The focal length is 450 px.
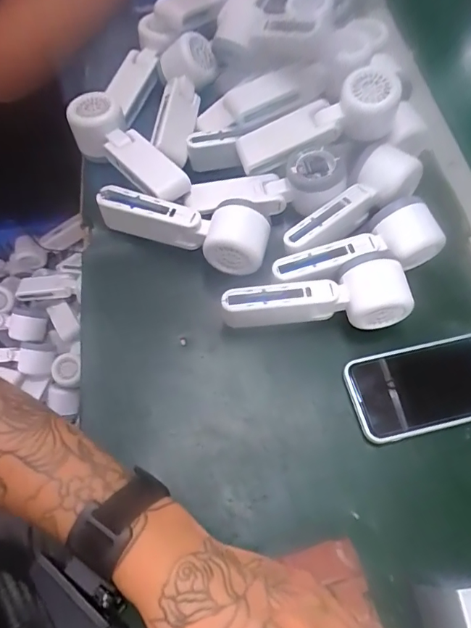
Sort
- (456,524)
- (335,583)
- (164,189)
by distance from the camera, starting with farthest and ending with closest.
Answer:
(164,189)
(456,524)
(335,583)

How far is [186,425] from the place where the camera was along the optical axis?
1.250 ft

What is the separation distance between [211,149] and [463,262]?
0.906ft

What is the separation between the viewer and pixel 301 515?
0.35 m

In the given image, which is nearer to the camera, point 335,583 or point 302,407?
point 335,583

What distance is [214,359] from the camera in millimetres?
404

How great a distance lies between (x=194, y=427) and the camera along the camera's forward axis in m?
0.38

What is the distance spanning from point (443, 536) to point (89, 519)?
265 mm

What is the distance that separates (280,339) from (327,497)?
5.43 inches

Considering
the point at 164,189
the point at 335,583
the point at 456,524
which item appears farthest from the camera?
the point at 164,189

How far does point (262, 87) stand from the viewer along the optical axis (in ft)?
1.47

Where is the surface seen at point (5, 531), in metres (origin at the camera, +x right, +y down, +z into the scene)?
(-0.234, 0.221, 0.458)

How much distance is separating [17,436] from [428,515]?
31.0cm

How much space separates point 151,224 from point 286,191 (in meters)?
0.14

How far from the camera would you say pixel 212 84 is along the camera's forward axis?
510 millimetres

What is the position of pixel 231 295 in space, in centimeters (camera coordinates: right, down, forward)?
(-0.3, -1.6, 39.0)

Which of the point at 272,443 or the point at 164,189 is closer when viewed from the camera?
the point at 272,443

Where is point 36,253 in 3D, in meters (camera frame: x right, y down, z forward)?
(-0.351, -0.107, 0.794)

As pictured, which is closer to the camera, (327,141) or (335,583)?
(335,583)

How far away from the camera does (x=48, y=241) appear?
0.77 metres

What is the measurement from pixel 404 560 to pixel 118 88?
0.51 meters

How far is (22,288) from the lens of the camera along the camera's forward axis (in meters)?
0.74

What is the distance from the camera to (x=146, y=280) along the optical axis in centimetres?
43.3
